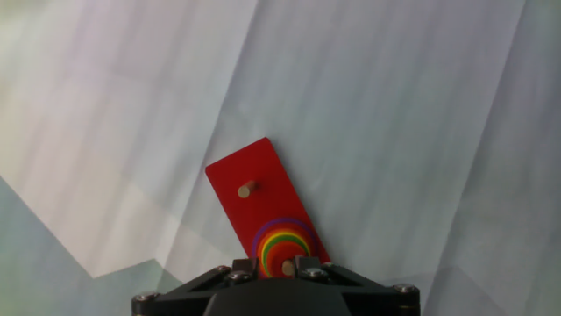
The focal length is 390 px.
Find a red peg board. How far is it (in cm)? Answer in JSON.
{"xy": [252, 165], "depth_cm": 32.4}
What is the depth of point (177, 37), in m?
0.334
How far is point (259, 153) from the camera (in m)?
0.324
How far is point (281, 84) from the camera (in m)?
0.336
